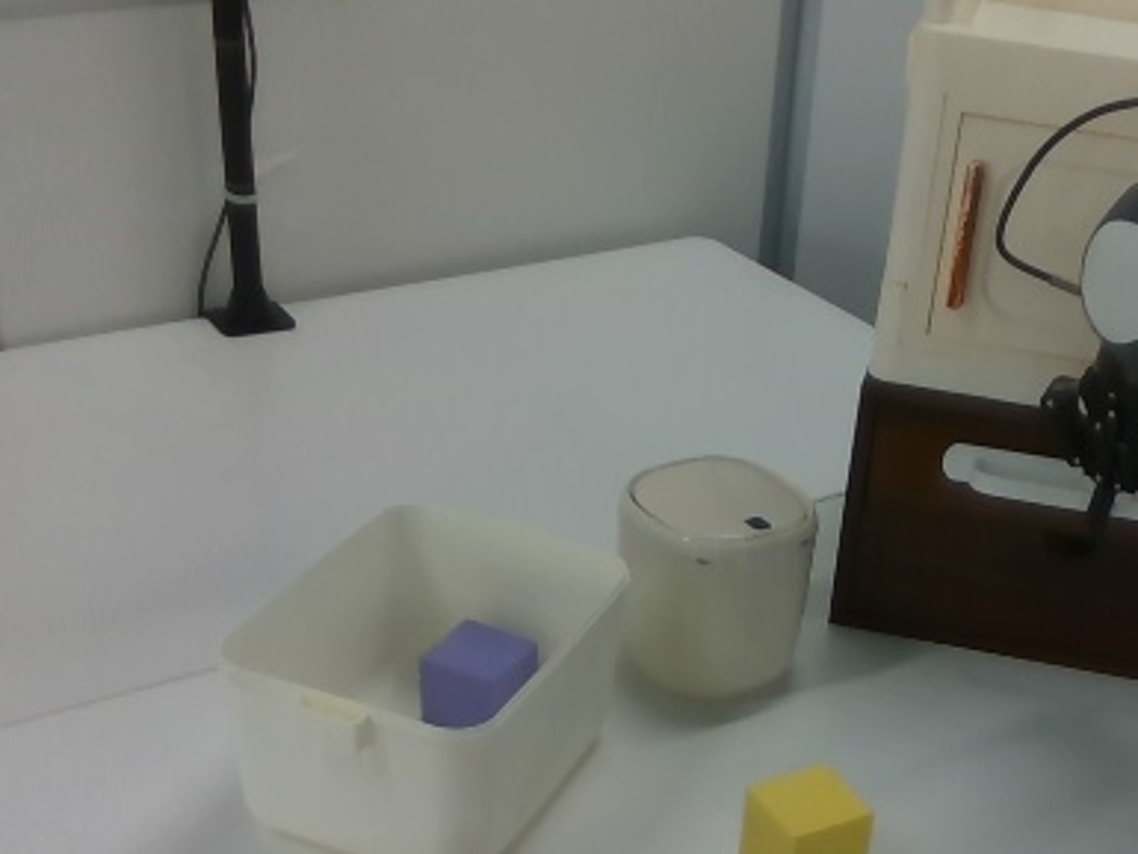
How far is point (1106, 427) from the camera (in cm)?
120.9
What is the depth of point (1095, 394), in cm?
120.4
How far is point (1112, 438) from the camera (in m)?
1.213
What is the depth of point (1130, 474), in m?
1.231
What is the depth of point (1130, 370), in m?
1.149
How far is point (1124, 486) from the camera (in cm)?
123.9
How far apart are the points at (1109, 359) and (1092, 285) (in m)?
0.179
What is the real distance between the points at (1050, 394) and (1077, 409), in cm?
2.2
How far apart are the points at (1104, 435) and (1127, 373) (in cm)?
7.1
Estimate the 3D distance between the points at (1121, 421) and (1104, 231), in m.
0.247
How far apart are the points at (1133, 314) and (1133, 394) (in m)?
0.197
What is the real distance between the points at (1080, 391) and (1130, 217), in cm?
26.1
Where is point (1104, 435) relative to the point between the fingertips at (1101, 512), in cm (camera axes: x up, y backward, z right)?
4.6, 6.6, -1.1
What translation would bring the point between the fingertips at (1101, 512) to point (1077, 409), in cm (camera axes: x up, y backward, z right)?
6.5, 5.4, -2.7
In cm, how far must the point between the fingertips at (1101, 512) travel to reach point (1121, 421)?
9.2
